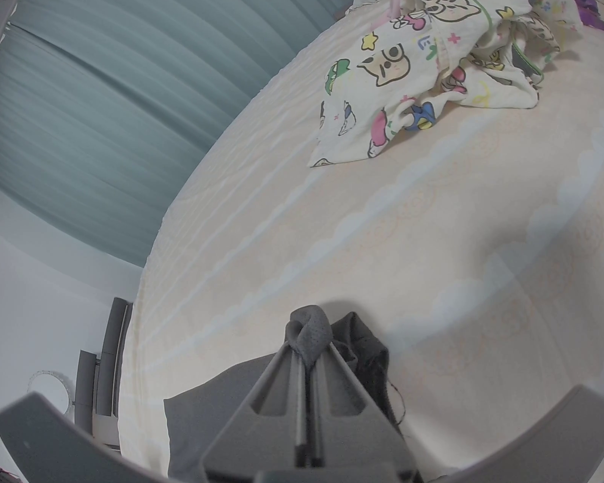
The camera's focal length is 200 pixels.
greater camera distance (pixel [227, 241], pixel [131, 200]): pixel [131, 200]
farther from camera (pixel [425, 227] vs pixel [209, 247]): pixel [209, 247]
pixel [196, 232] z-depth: 15.7 inches
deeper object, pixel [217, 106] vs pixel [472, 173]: pixel [217, 106]
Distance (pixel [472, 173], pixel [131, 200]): 81.2 inches
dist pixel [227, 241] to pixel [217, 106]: 50.6 inches
